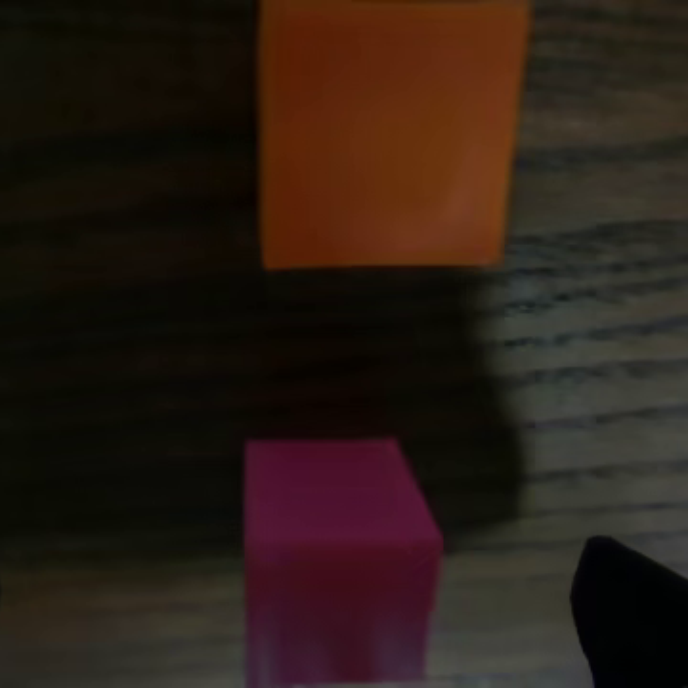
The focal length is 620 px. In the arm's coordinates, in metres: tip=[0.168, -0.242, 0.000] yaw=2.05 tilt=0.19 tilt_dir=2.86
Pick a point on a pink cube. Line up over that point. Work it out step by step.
Pink cube: at (337, 545)
Going straight down, the gripper lands at: (278, 574)
Offset right in the image: about 0.007 m
Offset up in the image: about 0.016 m
Image right, in the arm's axes = (cos(yaw), sin(yaw)) = (cos(2.05), sin(2.05)) = (-0.461, 0.887)
Image up, in the arm's axes = (-sin(yaw), cos(yaw)) = (-0.887, -0.461)
Move = offset right * image right + offset up * image up = 0.007 * (-0.461, 0.887) + 0.016 * (-0.887, -0.461) = (-0.017, -0.001) m
Goal = tip + move = (0.168, -0.242) + (-0.017, -0.001) = (0.151, -0.243) m
Distance to move = sqrt((-0.017)^2 + (-0.001)^2) = 0.017 m
Already lined up (within 0.02 m)? 0.017 < 0.02, so yes
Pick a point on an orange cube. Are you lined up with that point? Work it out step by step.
Orange cube: at (390, 130)
Going straight down, the gripper lands at: (278, 574)
Offset right in the image: about 0.010 m
Offset up in the image: about 0.066 m
Image right, in the arm's axes = (cos(yaw), sin(yaw)) = (cos(2.05), sin(2.05)) = (-0.461, 0.887)
Image up, in the arm's axes = (-sin(yaw), cos(yaw)) = (-0.887, -0.461)
Move = offset right * image right + offset up * image up = 0.010 * (-0.461, 0.887) + 0.066 * (-0.887, -0.461) = (-0.063, -0.022) m
Goal = tip + move = (0.168, -0.242) + (-0.063, -0.022) = (0.105, -0.264) m
Distance to move = sqrt((-0.063)^2 + (-0.022)^2) = 0.067 m
Lined up (within 0.02 m)? 0.067 >= 0.02, so no
